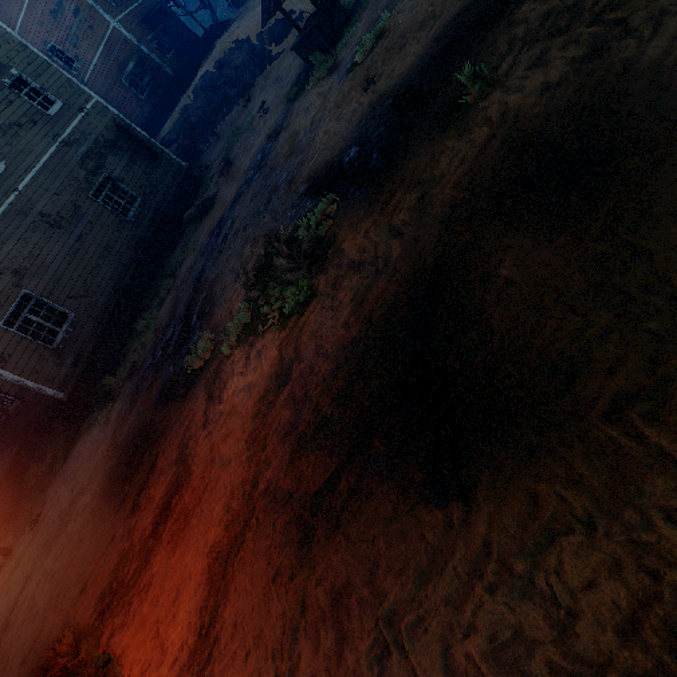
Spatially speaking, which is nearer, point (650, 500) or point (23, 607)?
point (650, 500)

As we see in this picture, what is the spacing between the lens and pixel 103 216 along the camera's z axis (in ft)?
52.1

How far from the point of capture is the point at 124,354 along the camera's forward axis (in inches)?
559

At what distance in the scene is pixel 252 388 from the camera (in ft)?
20.3

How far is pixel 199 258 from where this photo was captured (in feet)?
42.3

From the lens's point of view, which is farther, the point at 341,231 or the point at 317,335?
the point at 341,231

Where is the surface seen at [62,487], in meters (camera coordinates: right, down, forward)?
(-7.69, 4.14, 11.67)

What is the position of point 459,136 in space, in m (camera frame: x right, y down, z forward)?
(1.46, -2.45, 5.31)

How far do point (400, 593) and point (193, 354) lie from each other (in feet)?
21.5

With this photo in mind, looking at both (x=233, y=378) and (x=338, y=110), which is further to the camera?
(x=338, y=110)

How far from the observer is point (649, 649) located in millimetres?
1949

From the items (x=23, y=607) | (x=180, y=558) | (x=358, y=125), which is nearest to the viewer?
(x=180, y=558)

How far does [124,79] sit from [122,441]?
25.8 metres

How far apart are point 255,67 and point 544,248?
22.4m

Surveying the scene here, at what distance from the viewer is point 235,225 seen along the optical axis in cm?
1159

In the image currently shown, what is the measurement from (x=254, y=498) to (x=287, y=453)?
2.13 ft

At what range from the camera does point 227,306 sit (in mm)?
8823

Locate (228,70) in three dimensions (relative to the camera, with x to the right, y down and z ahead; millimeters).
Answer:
(-5654, -13677, 22204)

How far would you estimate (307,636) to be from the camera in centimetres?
338

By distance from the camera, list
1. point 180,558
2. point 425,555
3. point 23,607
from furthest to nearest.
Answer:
point 23,607 → point 180,558 → point 425,555

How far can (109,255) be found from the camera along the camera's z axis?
50.8ft

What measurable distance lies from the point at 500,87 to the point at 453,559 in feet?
16.8

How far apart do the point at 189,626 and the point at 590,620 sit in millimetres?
4126
